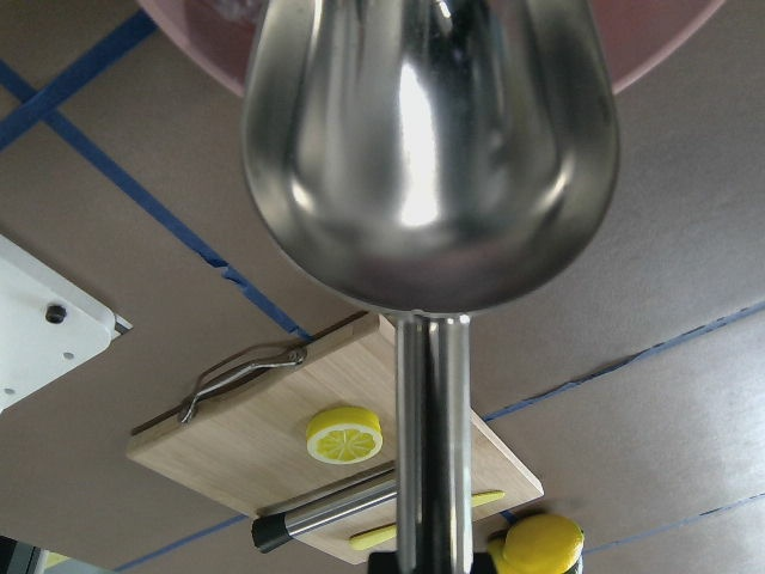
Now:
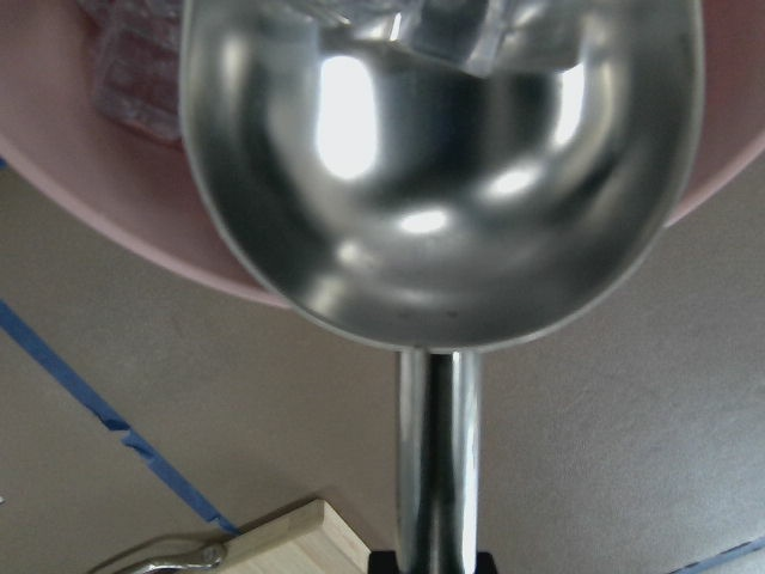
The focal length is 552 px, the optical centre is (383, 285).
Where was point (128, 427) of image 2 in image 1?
[226, 264]
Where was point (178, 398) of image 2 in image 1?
[264, 239]
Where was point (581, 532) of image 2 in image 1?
[574, 324]
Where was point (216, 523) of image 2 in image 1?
[296, 333]
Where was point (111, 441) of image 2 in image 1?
[214, 276]
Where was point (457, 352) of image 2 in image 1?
moved
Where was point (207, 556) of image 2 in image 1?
[292, 357]
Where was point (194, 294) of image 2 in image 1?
hidden
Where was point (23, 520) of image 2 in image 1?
[148, 340]
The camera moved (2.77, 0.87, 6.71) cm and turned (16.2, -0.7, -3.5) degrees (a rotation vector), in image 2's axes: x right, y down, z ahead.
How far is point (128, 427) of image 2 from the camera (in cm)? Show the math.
In image 1: (226, 264)
Lens distortion: small
With the camera's turn undone = (226, 264) rotated by (-16.2, 0.7, 3.5) degrees = (226, 413)
Disparity in x = 226 − 128 = 98 px
Pixels from centre = 226 − 383 = -157 px
Depth = (focal length × move right − pixels from centre × move ahead) ÷ disparity = (552 × 2.77 − (-157) × 6.71) ÷ 98 = (1529.04 − (-1053.47)) ÷ 98 = 2582.51 ÷ 98 = 26.4 cm
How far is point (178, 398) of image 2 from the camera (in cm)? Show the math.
In image 1: (264, 239)
Lens distortion: small
With the camera's turn undone = (264, 239) rotated by (-16.2, 0.7, 3.5) degrees = (268, 389)
Disparity in x = 268 − 178 = 90 px
Pixels from centre = 268 − 383 = -115 px
Depth = (focal length × move right − pixels from centre × move ahead) ÷ disparity = (552 × 2.77 − (-115) × 6.71) ÷ 90 = (1529.04 − (-771.65)) ÷ 90 = 2300.69 ÷ 90 = 25.6 cm
